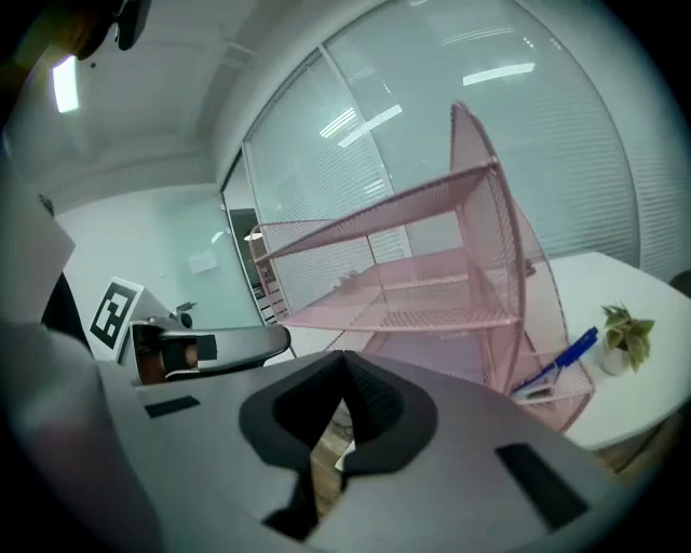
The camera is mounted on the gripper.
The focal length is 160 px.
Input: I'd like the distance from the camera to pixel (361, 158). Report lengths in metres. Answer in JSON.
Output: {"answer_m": 0.670}
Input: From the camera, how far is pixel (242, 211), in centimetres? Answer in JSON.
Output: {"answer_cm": 227.1}
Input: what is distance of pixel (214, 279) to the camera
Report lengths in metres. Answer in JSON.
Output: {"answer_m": 1.603}
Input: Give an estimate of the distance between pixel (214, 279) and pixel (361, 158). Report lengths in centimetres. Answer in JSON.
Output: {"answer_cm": 196.1}
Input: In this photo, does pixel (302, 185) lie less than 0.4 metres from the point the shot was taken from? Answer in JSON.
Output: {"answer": false}
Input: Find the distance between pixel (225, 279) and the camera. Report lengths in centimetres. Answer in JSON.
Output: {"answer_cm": 170.9}
